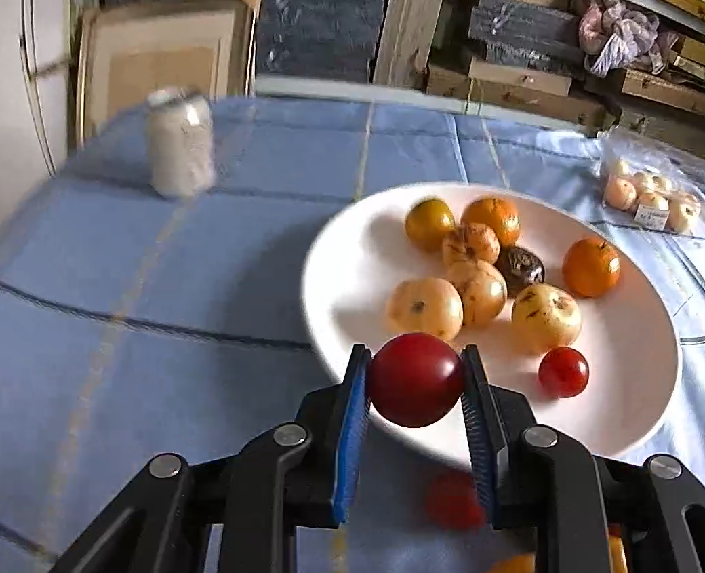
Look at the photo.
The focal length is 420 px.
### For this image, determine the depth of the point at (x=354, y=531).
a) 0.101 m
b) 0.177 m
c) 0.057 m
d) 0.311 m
b)

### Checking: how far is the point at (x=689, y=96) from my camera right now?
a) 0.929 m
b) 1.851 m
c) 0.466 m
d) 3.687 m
a)

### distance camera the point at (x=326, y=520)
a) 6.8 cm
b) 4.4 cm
a)

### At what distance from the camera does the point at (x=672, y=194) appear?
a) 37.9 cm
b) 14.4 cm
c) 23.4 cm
a)

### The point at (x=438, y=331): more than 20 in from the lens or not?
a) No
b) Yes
a)

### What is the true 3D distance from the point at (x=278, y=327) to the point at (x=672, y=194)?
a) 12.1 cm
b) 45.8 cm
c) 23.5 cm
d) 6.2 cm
b)

